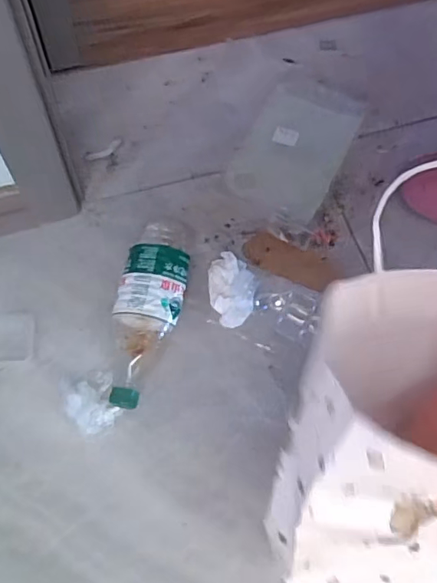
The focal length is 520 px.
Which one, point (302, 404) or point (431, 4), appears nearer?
point (302, 404)

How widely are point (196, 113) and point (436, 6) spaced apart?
44.3 centimetres

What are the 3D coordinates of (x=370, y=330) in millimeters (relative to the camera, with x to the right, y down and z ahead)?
(122, 31, 418)

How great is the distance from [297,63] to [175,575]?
2.357ft

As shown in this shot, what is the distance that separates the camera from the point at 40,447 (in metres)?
0.567

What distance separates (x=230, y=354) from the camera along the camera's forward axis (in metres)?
0.626

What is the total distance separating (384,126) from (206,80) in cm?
26.8

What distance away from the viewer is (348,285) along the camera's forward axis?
397 millimetres

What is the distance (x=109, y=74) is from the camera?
2.572ft

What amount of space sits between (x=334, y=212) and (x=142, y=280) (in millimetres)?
282

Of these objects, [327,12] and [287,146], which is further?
[327,12]

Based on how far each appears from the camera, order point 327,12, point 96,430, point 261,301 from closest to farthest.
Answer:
1. point 96,430
2. point 261,301
3. point 327,12

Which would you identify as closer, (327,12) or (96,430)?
(96,430)

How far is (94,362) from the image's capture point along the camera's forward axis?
24.02 inches

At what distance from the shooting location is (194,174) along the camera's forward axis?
0.716 m

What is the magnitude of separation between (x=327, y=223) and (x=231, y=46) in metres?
0.335

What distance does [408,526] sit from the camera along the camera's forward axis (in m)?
0.341

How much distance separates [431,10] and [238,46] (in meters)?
0.319

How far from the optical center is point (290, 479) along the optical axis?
36.3 cm

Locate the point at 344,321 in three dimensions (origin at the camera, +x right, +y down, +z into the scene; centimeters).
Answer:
(9.9, 2.3, 40.9)

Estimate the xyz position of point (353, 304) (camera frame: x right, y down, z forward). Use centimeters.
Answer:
(10.5, 1.1, 40.6)

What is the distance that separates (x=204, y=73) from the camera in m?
0.792

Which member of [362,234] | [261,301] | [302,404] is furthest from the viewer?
[362,234]
